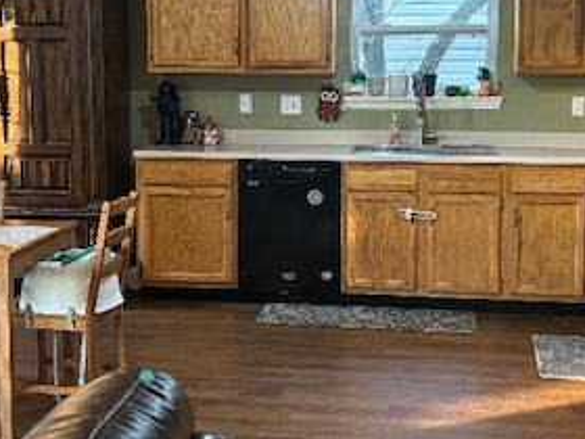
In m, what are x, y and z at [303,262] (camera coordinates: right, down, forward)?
(0.07, 0.25, 5.68)

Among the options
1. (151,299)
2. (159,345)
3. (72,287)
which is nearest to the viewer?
(72,287)

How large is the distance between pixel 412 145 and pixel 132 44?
74.6 inches

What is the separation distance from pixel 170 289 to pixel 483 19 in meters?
2.55

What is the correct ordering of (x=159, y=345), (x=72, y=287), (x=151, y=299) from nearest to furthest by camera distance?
1. (x=72, y=287)
2. (x=159, y=345)
3. (x=151, y=299)

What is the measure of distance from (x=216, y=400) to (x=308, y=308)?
1.56 meters

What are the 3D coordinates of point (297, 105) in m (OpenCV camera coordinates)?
(0.03, -0.73, 6.10)

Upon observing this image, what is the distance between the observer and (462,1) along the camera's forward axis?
5.98 meters

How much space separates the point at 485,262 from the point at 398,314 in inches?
22.6

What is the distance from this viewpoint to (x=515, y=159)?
17.6 ft

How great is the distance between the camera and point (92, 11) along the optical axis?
547 centimetres

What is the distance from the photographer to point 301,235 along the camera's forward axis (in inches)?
223

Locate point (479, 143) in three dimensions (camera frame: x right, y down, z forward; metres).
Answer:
(1.16, -0.48, 5.99)

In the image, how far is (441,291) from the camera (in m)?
5.57

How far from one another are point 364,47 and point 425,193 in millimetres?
1160

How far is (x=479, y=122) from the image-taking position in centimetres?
599

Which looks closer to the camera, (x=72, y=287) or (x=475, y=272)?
(x=72, y=287)

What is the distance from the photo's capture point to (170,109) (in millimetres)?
6048

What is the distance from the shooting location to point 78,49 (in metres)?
5.52

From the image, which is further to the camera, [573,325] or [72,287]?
[573,325]

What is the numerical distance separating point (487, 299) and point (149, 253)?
198cm

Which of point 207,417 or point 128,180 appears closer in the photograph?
point 207,417

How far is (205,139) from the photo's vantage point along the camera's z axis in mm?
6044
